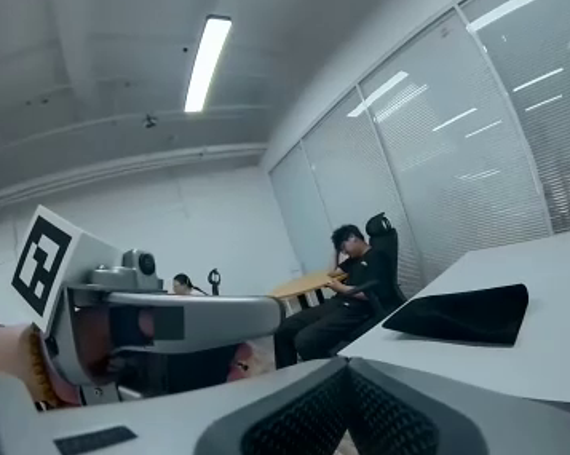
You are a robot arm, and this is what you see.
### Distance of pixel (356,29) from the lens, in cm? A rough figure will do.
184 cm from the camera.

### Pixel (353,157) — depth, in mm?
Estimated at 2221 mm.

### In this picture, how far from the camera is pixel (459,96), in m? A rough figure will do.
Estimated at 1.23 m.

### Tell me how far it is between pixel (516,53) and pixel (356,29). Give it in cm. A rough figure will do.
They're about 145 cm apart.

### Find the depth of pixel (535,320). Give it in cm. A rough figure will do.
It's 29 cm away.

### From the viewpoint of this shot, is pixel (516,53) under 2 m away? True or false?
True

